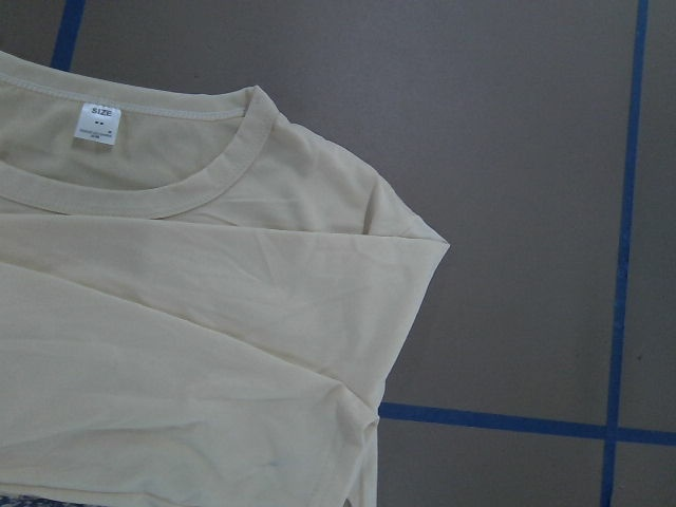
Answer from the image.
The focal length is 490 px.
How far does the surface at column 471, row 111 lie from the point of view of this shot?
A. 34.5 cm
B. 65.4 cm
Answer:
A. 34.5 cm
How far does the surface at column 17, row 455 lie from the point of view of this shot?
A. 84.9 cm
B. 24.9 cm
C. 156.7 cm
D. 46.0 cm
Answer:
B. 24.9 cm
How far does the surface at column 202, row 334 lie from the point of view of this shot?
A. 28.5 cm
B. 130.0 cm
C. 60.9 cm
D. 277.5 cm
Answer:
A. 28.5 cm
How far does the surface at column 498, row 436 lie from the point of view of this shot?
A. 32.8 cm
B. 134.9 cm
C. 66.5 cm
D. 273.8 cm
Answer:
A. 32.8 cm
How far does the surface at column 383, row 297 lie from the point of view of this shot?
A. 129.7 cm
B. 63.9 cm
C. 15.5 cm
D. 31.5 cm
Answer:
D. 31.5 cm
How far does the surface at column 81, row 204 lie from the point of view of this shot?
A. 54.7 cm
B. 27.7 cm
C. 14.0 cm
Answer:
B. 27.7 cm
